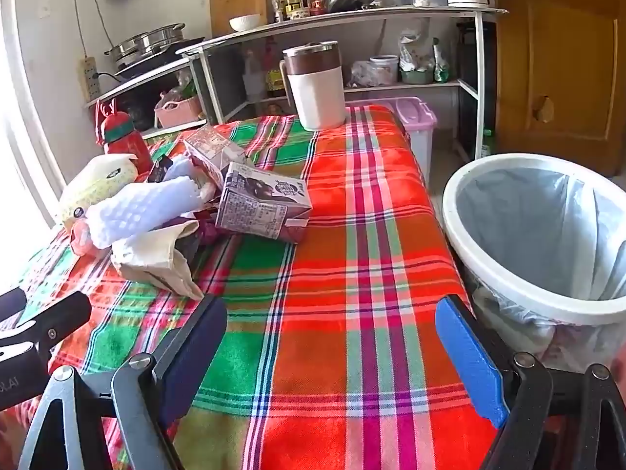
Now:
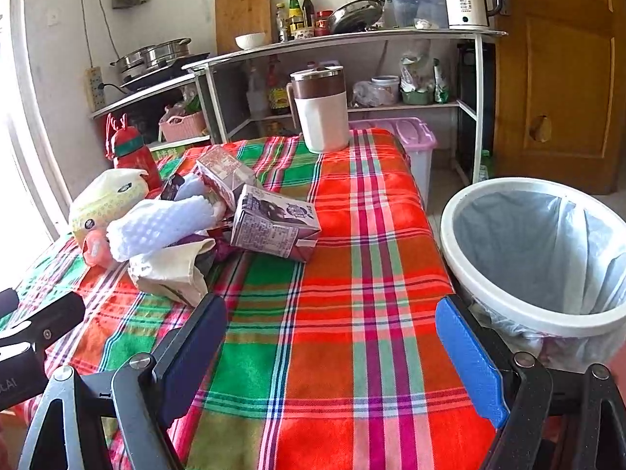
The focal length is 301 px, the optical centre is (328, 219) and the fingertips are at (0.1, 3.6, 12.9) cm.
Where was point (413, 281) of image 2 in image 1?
[414, 262]
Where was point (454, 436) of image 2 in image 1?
[455, 437]
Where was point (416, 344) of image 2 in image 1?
[416, 333]
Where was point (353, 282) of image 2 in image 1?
[347, 264]
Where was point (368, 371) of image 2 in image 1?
[363, 364]
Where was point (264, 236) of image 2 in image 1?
[250, 216]
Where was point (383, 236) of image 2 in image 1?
[380, 214]
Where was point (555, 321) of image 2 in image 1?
[567, 307]
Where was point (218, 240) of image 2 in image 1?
[204, 222]
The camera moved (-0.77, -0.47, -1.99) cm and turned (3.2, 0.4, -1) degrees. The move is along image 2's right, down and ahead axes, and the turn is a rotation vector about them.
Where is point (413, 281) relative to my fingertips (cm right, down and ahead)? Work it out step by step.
Same point in image 1: (414, 262)
Lens distortion: small
With the camera's turn undone = (414, 262) rotated by (-3.2, -0.4, 1) degrees = (412, 281)
Shift in x = 412 - 413 = -1 px, too small to triangulate
Depth by eye ≈ 22.9 cm
Right of the camera ≈ 6.8 cm
Down from the camera ≈ 4.9 cm
From the fingertips = (right, down, depth) - fingertips = (6.8, 4.9, 22.9) - (0.1, 3.6, 12.9) = (6.7, 1.3, 10.0) cm
Would the fingertips close on that exact spot? no
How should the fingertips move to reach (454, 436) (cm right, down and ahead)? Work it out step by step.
Same point in image 1: (455, 437)
Lens distortion: noticeable, but triangulation still works here
With the camera's turn undone = (455, 437) rotated by (-3.2, -0.4, 1) degrees = (454, 465)
Shift in y = 465 - 436 = 29 px
Pixels from centre = 465 - 219 = 246 px
Depth = (focal length * move down - pixels from centre * move ahead) / shift = (301 * (-0.47) - 246 * (-1.99)) / 29 = (-141.47 - (-489.54)) / 29 = 348.07 / 29 = 12.0 cm
Right of the camera ≈ 6.7 cm
Down from the camera ≈ 11.6 cm
From the fingertips = (right, down, depth) - fingertips = (6.7, 11.6, 12.0) - (0.1, 3.6, 12.9) = (6.6, 8.0, -0.9) cm
Would the fingertips close on that exact spot? no
